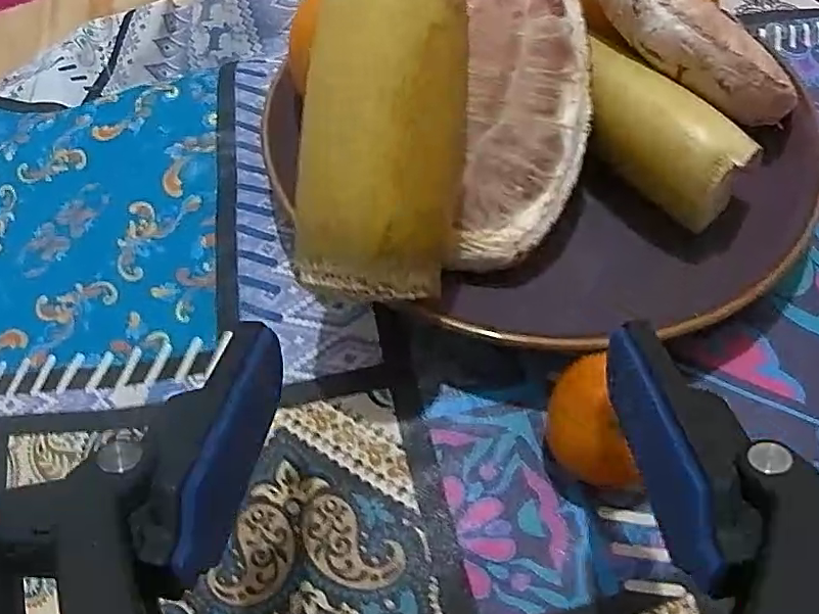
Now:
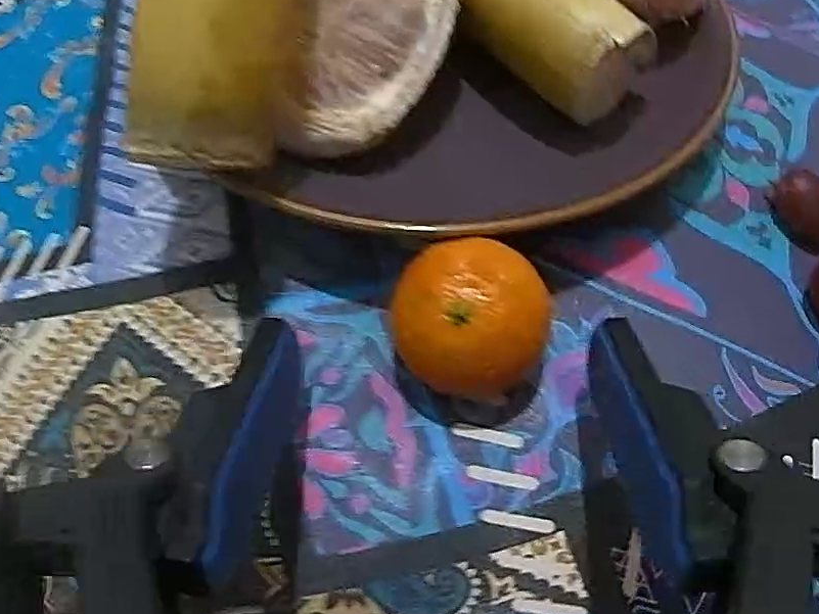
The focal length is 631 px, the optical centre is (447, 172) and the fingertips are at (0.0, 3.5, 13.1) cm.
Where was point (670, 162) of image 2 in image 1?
[777, 269]
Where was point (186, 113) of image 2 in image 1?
[373, 253]
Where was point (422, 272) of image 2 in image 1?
[573, 382]
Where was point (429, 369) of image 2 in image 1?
[588, 466]
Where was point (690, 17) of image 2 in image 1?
[783, 120]
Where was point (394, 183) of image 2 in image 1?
[536, 294]
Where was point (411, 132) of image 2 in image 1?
[549, 246]
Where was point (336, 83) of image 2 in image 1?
[486, 205]
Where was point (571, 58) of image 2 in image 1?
[691, 177]
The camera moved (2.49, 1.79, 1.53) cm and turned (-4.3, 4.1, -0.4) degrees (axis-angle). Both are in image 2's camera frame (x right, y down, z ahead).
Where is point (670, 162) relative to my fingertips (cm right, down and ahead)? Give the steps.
Same point in image 1: (777, 269)
Lens distortion: too large to triangulate
Depth ≈ 14.6 cm
Right of the camera ≈ 5.4 cm
Down from the camera ≈ -0.2 cm
Offset = (right, down, depth) − fingertips = (5.4, -0.2, 14.6) − (0.0, 3.5, 13.1) = (5.4, -3.7, 1.5) cm
Would the fingertips close on that exact spot? no
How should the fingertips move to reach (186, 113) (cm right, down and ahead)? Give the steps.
Same point in image 1: (373, 253)
Lens distortion: too large to triangulate
Depth ≈ 11.3 cm
Right of the camera ≈ -5.0 cm
Down from the camera ≈ -1.1 cm
Offset = (right, down, depth) − fingertips = (-5.0, -1.1, 11.3) − (0.0, 3.5, 13.1) = (-5.0, -4.6, -1.8) cm
Would the fingertips close on that exact spot? no
